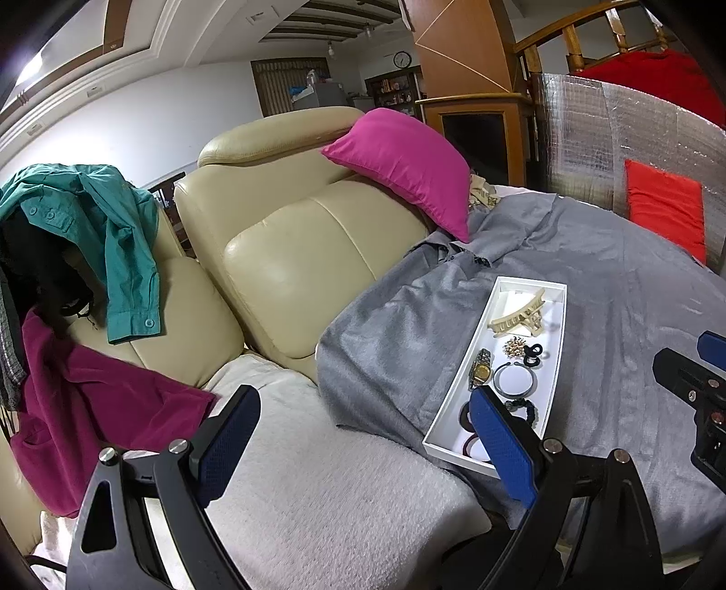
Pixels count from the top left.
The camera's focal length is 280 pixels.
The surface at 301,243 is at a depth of 53 centimetres.
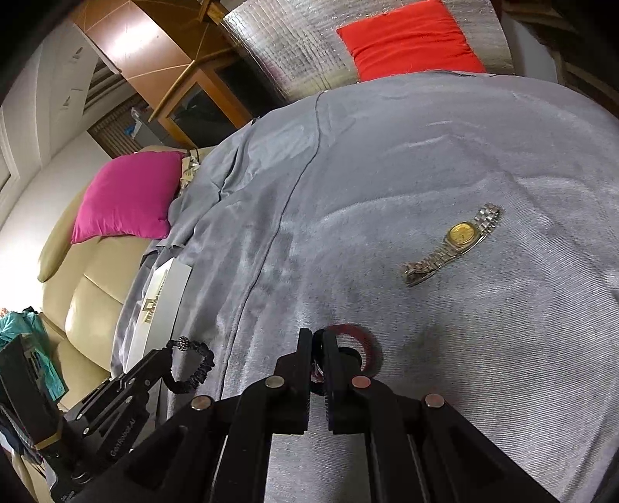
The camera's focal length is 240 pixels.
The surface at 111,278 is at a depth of 53 centimetres.
